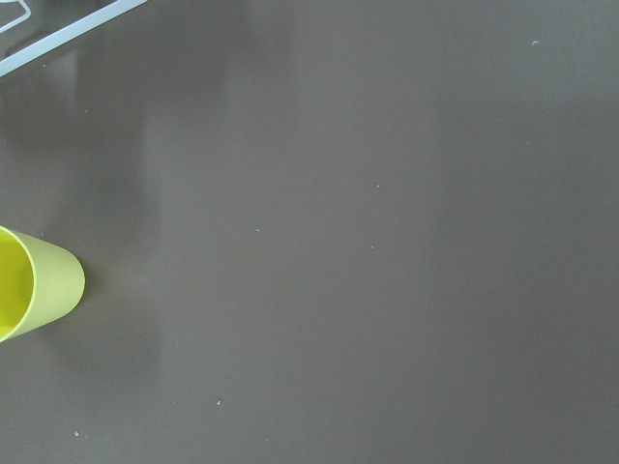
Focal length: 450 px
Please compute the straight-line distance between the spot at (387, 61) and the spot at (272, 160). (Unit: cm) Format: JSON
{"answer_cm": 12.4}
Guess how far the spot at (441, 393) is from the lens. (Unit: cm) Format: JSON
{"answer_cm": 34.0}
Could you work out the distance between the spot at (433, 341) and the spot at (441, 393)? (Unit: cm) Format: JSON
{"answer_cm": 3.9}
